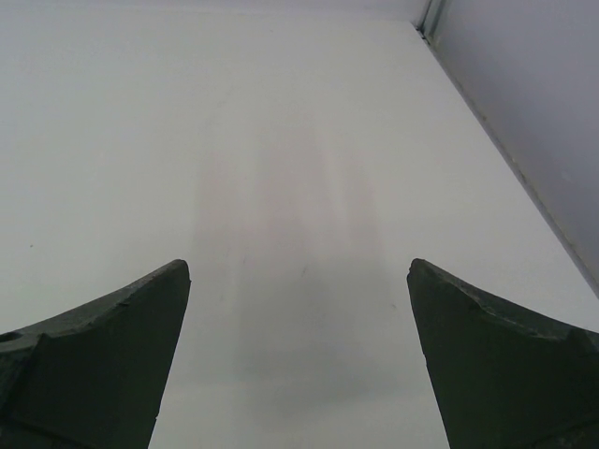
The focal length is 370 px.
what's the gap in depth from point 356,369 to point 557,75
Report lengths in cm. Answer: 14.2
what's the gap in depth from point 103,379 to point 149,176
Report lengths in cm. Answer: 24.5
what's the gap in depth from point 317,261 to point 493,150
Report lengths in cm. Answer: 10.9
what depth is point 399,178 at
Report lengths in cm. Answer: 35.9
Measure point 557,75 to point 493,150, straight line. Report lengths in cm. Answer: 9.9
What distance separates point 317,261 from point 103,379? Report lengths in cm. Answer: 21.6
